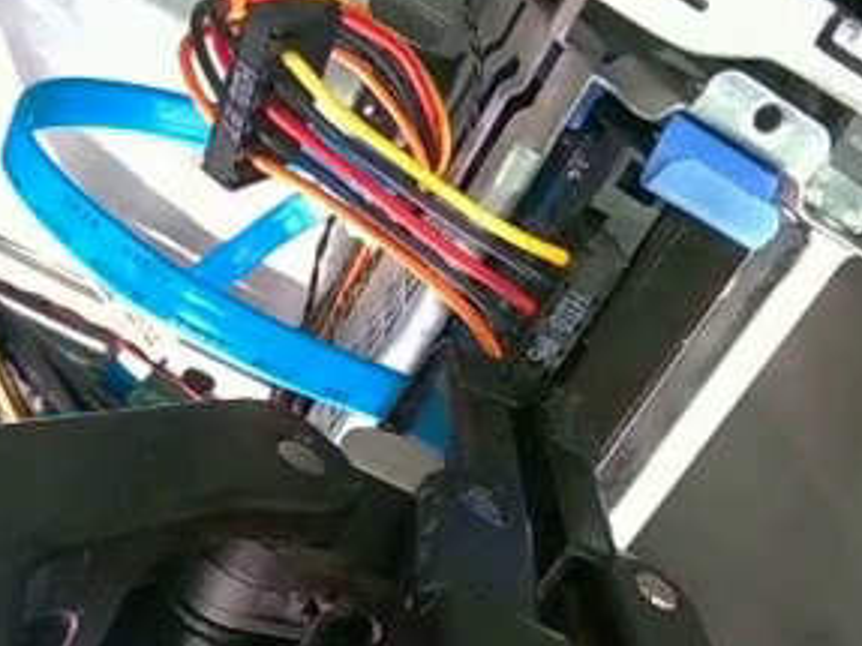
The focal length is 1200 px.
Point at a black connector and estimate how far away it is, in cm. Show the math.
Pixel: (289, 25)
Endpoints: (222, 185), (303, 1)
Apparent span = sqrt((303 - 222)^2 + (185 - 1)^2) = 201 px
Real span ≈ 2.5 cm
Distance = focal length * real span / apparent span = 1200 * 2.5 / 201 = 14.9 cm
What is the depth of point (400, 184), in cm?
15.0
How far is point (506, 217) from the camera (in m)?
0.155
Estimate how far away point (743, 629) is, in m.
0.237
